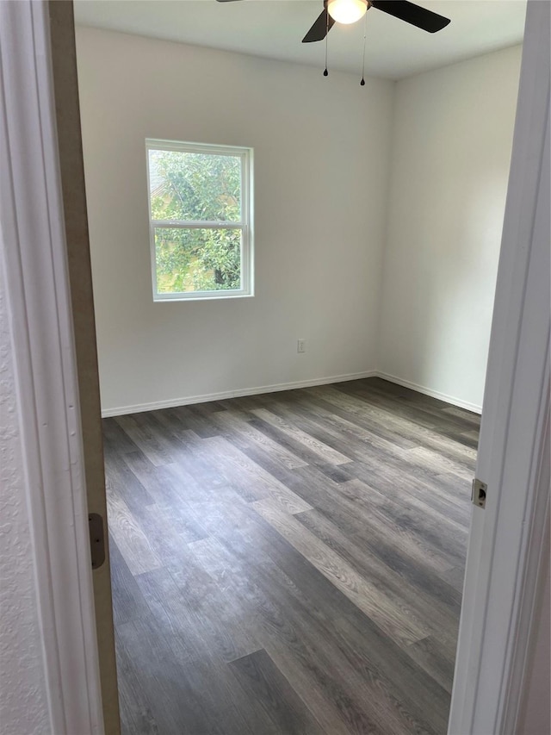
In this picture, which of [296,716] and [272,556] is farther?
[272,556]

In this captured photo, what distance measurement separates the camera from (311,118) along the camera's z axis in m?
4.47

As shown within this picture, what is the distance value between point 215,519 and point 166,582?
53cm

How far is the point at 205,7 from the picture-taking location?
3.15m

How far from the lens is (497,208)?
406 cm

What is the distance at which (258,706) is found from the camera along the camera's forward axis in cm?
164

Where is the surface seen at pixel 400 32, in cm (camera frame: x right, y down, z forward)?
(83, -223, 354)

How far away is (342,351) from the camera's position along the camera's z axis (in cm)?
521

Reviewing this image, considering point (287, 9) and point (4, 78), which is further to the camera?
point (287, 9)

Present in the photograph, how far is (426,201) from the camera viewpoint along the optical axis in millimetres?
4676

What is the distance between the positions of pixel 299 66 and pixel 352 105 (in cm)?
61

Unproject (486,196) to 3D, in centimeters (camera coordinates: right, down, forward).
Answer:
(164, -133, 413)

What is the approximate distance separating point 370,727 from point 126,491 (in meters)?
1.83

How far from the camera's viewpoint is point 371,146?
4.85 meters

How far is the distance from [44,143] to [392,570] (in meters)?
2.23

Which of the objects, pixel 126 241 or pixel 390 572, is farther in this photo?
pixel 126 241

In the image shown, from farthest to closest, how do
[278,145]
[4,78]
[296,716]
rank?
[278,145] → [296,716] → [4,78]

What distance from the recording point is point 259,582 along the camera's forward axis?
2.22 meters

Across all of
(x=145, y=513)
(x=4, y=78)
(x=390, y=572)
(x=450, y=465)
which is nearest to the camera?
(x=4, y=78)

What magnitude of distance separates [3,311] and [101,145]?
3652 millimetres

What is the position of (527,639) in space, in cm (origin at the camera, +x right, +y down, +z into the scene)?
(46, 50, 97)

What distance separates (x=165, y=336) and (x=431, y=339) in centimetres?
234

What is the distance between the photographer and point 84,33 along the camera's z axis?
352cm
